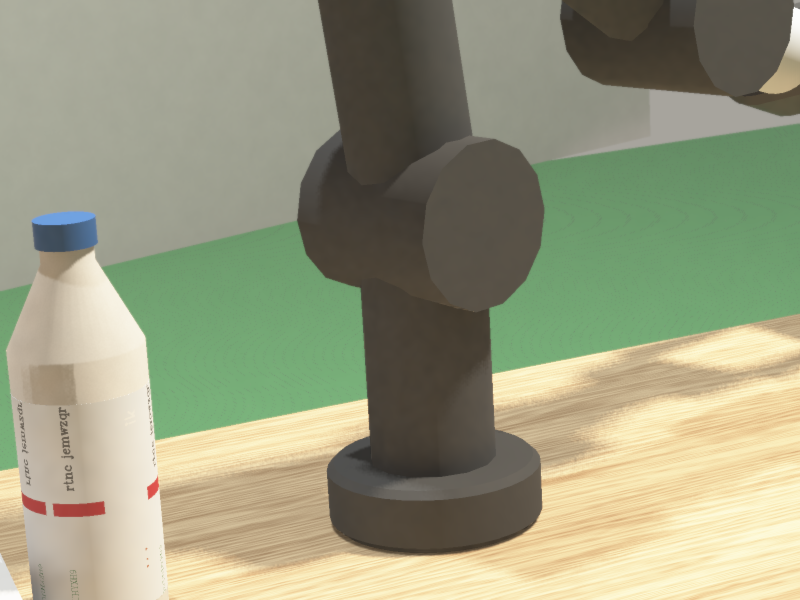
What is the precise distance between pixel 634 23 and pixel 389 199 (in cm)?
18.5

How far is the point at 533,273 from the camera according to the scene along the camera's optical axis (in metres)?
4.941

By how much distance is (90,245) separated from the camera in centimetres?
94.0

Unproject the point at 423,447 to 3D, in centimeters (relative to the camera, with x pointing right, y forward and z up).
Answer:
(1.3, 106.4, -7.9)

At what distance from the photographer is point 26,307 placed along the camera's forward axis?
0.945 m

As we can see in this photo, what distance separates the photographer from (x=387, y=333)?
1.055m

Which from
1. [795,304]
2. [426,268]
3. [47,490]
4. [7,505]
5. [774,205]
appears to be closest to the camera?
[47,490]

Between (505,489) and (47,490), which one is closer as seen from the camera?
(47,490)

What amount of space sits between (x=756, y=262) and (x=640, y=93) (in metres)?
1.822

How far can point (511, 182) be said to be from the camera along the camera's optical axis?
40.97 inches

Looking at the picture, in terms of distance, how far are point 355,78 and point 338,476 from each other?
21.9 cm

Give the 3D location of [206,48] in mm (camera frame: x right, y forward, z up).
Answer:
(-524, 5398, 681)

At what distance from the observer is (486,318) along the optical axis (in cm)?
107.1

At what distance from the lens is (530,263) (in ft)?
3.477

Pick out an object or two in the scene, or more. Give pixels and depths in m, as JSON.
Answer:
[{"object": "bottle", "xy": [84, 428], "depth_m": 0.936}]

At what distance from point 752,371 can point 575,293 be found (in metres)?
3.391

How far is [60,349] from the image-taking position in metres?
0.929

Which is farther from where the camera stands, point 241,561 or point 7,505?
point 7,505
